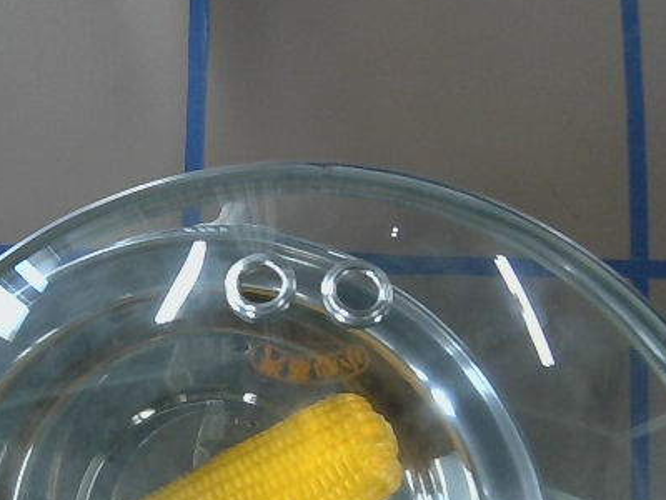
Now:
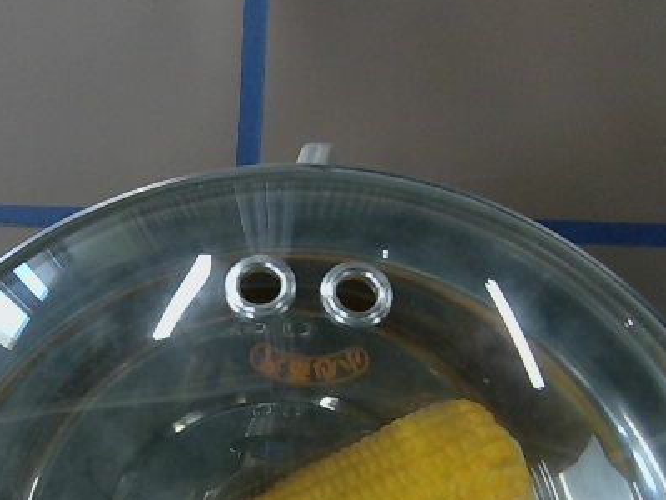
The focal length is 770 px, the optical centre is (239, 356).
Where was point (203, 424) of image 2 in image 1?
[157, 418]
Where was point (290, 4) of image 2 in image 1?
[226, 85]
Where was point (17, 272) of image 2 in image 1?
moved
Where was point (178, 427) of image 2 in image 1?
[137, 420]
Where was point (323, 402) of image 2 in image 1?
[251, 399]
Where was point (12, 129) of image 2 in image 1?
[1, 184]
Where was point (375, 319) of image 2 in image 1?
moved
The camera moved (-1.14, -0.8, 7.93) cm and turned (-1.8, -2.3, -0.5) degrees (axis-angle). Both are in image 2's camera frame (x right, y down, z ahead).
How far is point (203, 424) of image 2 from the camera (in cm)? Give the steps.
Same point in image 1: (157, 418)
Lens distortion: small
Corrected for the turn = (157, 418) rotated by (1.8, 2.3, 0.5) degrees = (188, 393)
Disparity in y = 393 − 424 = -31 px
Pixels from centre = 393 − 356 = 37 px
Depth = (focal length × move down − pixels from centre × move ahead) / disparity = (770 × (-0.8) − 37 × 7.93) / (-31) = (-616 − 293.41) / (-31) = -909.41 / (-31) = 29.3 cm
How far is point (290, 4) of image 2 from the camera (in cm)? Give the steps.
Same point in image 1: (226, 85)
Lens distortion: small
Corrected for the turn = (226, 85) rotated by (1.8, 2.3, 0.5) degrees = (259, 57)
Disparity in y = 57 − 4 = 53 px
Pixels from centre = 57 − 356 = -299 px
Depth = (focal length × move down − pixels from centre × move ahead) / disparity = (770 × (-0.8) − (-299) × 7.93) / 53 = (-616 − (-2371.07)) / 53 = 1755.07 / 53 = 33.1 cm
